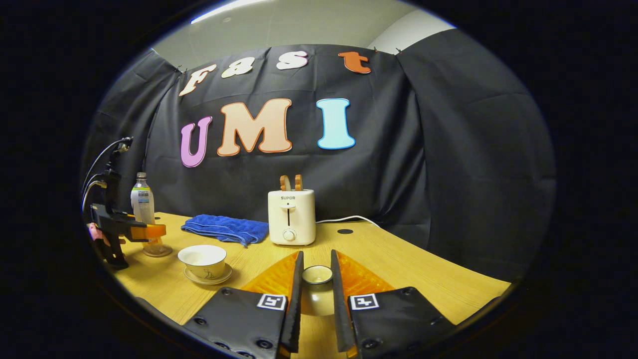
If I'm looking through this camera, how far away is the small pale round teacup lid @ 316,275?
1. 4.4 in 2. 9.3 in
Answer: 1. 4.4 in
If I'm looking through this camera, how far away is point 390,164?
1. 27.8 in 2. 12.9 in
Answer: 1. 27.8 in
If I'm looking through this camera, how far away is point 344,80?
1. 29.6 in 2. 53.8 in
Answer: 1. 29.6 in
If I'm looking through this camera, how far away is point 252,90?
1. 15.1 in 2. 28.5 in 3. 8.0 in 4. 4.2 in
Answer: 2. 28.5 in
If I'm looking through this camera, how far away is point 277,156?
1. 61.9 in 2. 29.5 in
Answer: 2. 29.5 in
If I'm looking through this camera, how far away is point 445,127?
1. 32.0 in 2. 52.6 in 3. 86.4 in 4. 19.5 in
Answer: 4. 19.5 in
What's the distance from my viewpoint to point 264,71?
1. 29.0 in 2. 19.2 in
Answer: 1. 29.0 in
